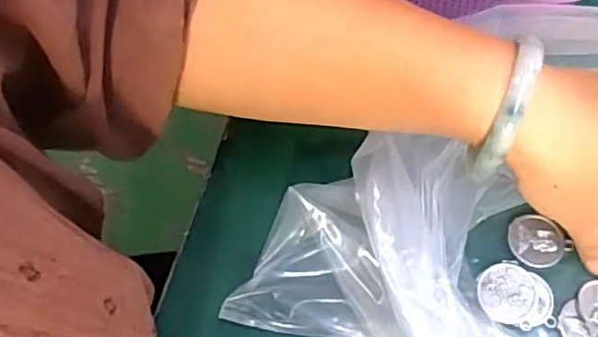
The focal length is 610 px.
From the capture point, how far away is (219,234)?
12.88 inches

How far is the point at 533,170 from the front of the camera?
0.246 metres

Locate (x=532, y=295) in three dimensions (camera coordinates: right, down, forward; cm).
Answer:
(11.6, 6.2, 29.4)

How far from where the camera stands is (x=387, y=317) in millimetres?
285

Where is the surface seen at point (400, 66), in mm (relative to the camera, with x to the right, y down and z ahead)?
(43, -42, 246)

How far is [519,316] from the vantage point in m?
0.291

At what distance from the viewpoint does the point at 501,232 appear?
0.316m

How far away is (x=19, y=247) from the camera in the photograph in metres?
0.196

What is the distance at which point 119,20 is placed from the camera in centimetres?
24.7

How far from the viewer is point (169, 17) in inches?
9.61

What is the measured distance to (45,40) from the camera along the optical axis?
8.84 inches
